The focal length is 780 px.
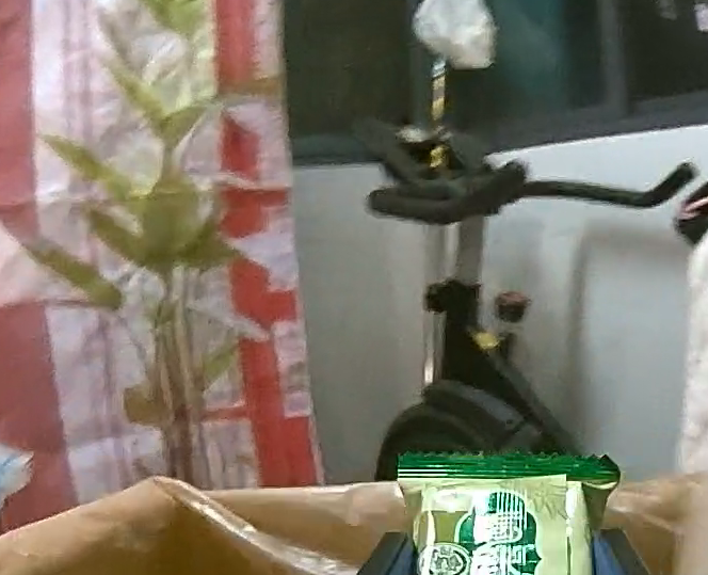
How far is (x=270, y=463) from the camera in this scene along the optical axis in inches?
49.49

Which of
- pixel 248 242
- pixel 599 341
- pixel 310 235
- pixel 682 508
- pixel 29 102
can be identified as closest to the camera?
pixel 682 508

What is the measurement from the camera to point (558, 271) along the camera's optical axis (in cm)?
150.6

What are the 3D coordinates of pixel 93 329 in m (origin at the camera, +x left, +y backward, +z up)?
(0.377, -1.105, -0.053)

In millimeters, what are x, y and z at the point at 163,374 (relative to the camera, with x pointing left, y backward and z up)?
(285, -1161, -124)

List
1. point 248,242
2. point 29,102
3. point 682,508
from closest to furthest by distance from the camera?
point 682,508
point 29,102
point 248,242

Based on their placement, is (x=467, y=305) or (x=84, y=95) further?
(x=467, y=305)

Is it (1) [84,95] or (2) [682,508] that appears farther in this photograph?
(1) [84,95]

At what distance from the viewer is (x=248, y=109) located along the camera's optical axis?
1.23 meters

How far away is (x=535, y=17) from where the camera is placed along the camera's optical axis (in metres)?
1.76

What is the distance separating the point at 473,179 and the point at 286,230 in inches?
12.01

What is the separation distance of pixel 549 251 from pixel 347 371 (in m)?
0.49

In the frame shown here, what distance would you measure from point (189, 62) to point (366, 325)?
2.349 ft

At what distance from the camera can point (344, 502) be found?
39.9 centimetres

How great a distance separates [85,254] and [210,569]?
0.78 metres

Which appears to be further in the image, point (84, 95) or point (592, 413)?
point (592, 413)

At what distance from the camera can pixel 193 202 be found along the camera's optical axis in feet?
3.89

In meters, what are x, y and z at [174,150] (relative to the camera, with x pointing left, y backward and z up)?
(0.273, -1.167, 0.204)

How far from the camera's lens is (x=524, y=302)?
127.5cm

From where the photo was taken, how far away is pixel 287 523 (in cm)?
40.4

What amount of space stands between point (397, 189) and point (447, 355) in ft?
1.15

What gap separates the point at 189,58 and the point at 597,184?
2.434ft

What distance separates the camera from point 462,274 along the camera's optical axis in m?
1.39
